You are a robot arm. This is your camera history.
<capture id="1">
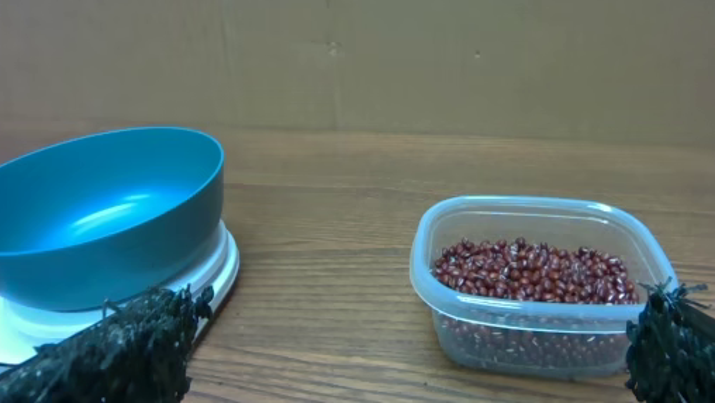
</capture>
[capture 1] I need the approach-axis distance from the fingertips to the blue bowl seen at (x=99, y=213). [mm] 244 millimeters
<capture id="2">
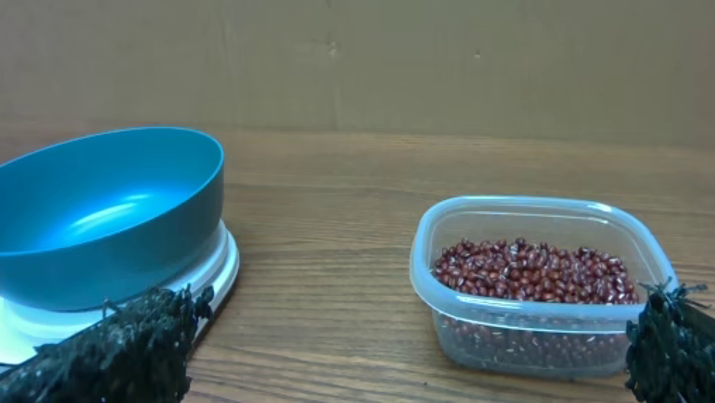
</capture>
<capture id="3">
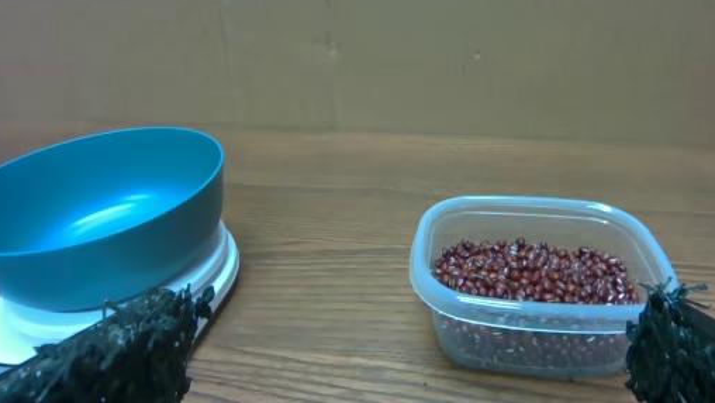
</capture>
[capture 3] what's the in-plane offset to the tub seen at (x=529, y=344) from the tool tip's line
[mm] 63 millimeters right, 142 millimeters down
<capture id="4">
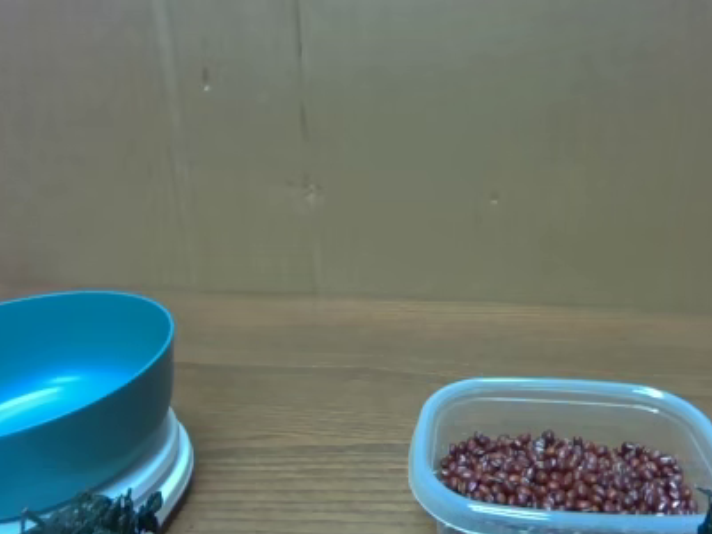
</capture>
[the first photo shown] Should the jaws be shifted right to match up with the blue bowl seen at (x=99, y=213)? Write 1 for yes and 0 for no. 0
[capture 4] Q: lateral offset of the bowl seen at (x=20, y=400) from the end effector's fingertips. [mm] 265 millimeters left
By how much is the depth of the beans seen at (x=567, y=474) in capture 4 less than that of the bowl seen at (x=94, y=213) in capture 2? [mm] 63 millimeters
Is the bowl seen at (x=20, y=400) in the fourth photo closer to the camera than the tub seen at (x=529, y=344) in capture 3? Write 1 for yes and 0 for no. 0
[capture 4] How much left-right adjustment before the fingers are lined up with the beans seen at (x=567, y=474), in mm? 78 millimeters right
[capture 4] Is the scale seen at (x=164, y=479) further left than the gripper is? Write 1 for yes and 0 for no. 1
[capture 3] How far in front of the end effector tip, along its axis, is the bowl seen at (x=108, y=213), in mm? 247 millimeters
